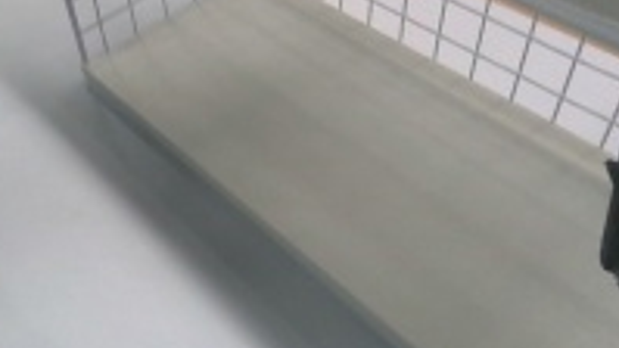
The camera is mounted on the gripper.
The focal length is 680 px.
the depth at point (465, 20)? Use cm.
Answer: The camera is 44.8 centimeters from point (465, 20).
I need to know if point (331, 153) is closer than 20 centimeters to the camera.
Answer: Nope
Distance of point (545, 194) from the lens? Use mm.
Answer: About 346 millimeters.
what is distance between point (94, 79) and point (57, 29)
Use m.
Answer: It's about 0.080 meters.
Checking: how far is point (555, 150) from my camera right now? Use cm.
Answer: About 36.4 centimeters from the camera.
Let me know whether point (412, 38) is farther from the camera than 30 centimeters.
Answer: Yep
